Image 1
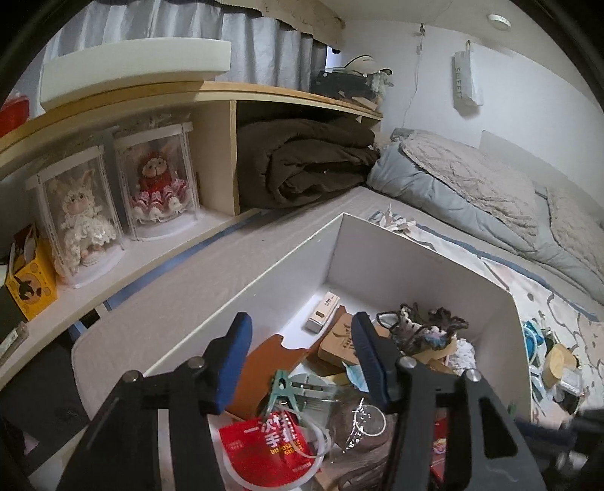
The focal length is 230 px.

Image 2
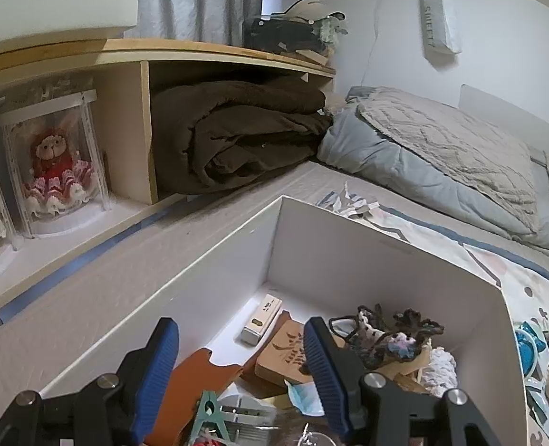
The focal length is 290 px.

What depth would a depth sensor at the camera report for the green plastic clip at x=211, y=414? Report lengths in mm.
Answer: 158
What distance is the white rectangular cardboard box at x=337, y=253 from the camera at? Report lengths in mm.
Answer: 301
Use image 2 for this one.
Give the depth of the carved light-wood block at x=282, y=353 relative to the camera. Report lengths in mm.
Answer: 232
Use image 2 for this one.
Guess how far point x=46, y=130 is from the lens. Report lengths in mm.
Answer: 356
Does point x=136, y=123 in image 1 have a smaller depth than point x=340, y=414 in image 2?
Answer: No
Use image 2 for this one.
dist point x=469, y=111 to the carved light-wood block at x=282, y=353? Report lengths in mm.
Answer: 1249
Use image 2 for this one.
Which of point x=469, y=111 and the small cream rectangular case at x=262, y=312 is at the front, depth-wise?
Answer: small cream rectangular case at x=262, y=312
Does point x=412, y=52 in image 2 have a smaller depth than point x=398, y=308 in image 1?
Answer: No
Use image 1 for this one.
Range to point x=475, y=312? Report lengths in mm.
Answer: 238
